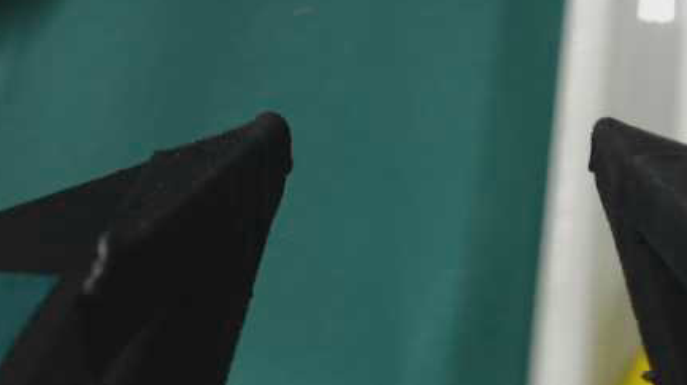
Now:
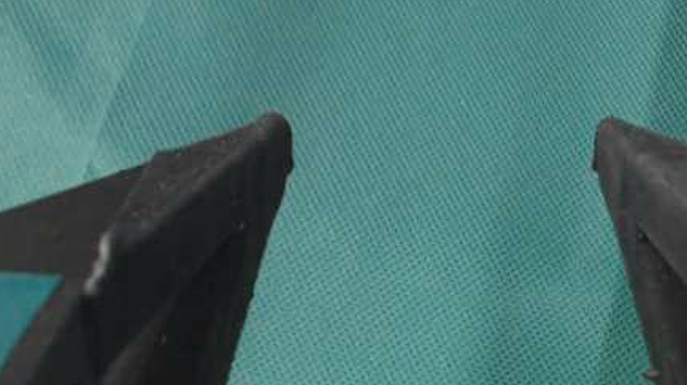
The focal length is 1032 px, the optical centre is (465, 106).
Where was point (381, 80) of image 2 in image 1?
hidden
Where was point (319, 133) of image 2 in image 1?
hidden
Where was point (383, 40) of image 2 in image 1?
hidden
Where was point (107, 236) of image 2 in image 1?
on the gripper
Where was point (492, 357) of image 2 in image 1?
out of view
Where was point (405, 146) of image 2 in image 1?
hidden
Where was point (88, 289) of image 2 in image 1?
on the gripper
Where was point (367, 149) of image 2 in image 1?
hidden
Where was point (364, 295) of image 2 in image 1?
out of view
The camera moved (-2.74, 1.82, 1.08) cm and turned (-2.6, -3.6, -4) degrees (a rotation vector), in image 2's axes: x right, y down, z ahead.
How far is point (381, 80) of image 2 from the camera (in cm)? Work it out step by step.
In image 1: hidden, so can't triangulate
Estimated depth ≈ 24.1 cm
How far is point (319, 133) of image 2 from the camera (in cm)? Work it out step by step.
In image 1: hidden, so can't triangulate
Estimated depth ≈ 23.5 cm
